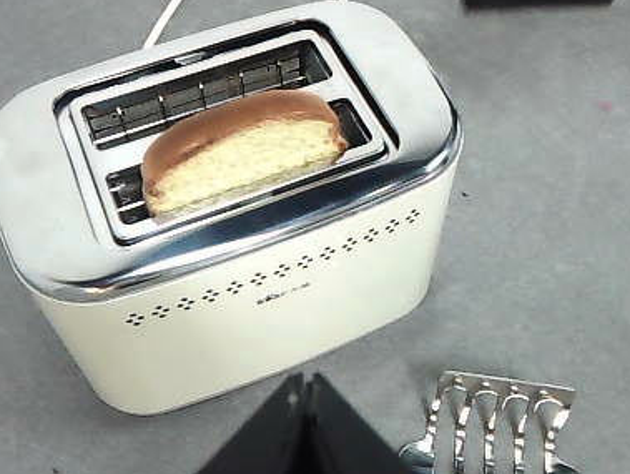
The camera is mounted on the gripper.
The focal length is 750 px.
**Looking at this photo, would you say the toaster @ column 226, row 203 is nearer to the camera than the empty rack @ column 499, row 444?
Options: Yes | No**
Yes

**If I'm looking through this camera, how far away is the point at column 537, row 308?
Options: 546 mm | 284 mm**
546 mm

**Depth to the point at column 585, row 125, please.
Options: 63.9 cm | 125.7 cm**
63.9 cm

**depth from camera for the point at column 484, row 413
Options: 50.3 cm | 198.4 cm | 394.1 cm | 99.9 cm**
50.3 cm

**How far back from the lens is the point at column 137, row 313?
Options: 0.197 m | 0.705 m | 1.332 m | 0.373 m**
0.373 m

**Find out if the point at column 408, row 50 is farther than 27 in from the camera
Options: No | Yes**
No

